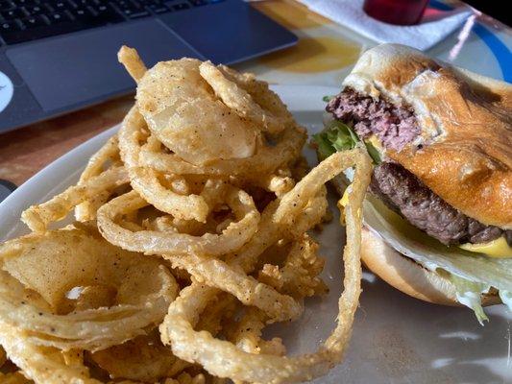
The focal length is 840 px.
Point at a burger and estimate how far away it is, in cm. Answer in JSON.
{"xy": [429, 175], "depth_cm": 30.6}
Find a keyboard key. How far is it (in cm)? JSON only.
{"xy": [107, 14], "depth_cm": 47.7}
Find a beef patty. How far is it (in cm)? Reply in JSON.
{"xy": [428, 207], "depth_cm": 30.9}
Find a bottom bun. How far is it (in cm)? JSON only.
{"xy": [410, 274], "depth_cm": 31.5}
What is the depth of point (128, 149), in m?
0.30
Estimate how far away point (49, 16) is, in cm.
46.1
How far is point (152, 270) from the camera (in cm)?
28.8
